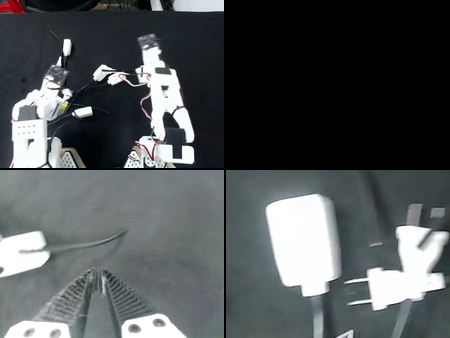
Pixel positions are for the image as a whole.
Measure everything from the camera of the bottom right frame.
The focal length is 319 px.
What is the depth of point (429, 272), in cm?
18.4
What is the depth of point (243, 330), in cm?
22.0
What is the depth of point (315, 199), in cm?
18.1
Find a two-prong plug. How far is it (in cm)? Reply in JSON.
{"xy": [395, 285], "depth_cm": 18.5}
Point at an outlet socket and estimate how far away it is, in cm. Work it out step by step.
Position in the image: (304, 242)
Endpoints: (297, 196), (314, 295)
Apparent size = √((314 - 297)² + (295 - 196)²) = 100 px
True size ≈ 5.9 cm
Distance = focal length · true size / apparent size = 319 · 5.9 / 100 = 18.8 cm
